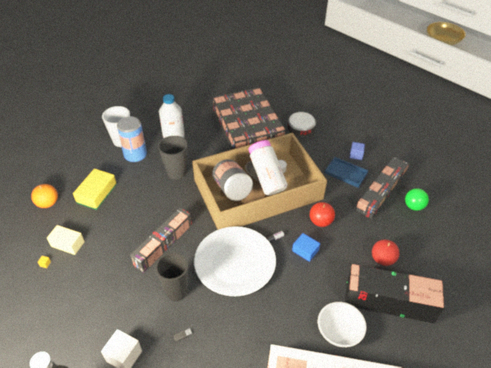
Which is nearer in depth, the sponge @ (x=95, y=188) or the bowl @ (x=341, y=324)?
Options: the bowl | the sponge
the bowl
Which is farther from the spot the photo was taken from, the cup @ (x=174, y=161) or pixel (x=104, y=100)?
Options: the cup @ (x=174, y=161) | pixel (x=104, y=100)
pixel (x=104, y=100)
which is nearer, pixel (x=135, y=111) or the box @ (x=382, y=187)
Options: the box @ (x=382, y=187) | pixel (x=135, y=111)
the box @ (x=382, y=187)
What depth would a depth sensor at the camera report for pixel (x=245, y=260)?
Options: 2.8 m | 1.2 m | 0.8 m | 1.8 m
1.2 m
